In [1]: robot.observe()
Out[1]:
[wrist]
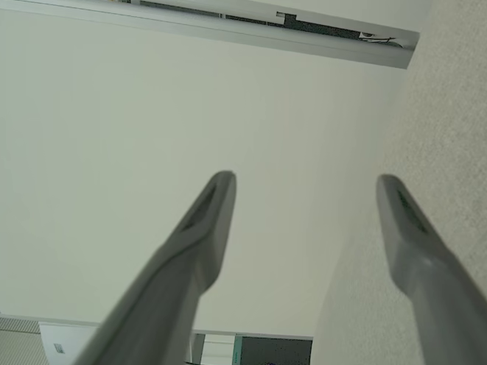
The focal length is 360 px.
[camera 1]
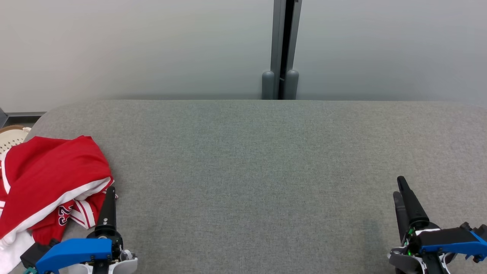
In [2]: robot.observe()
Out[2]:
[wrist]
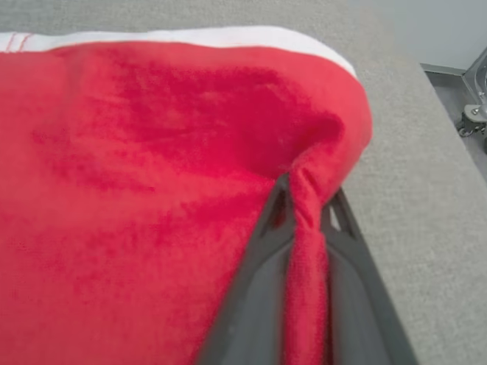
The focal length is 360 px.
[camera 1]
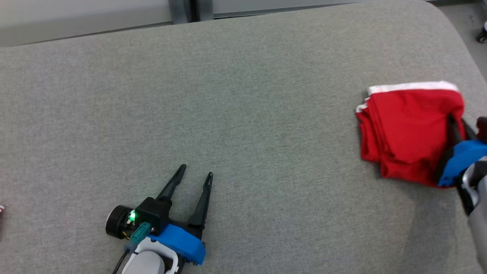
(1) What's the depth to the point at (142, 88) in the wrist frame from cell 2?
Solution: about 13.8 cm
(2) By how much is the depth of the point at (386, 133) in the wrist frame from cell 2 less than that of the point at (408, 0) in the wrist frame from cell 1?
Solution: 36.8 cm
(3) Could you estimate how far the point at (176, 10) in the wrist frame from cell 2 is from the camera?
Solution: about 20.9 cm
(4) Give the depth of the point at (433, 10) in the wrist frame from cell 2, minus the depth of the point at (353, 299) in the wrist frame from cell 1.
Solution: 21.1 cm
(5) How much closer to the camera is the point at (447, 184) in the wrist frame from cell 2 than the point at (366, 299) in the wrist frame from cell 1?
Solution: 18.8 cm
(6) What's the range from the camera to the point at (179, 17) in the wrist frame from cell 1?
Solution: about 65.1 cm
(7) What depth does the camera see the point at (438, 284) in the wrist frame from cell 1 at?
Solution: about 6.8 cm
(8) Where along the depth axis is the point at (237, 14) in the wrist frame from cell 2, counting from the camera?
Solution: about 21.9 cm
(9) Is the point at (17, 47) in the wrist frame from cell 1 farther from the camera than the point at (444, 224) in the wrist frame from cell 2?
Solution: yes
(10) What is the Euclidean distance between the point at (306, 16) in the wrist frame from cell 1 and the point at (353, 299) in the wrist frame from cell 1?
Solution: about 47.0 cm
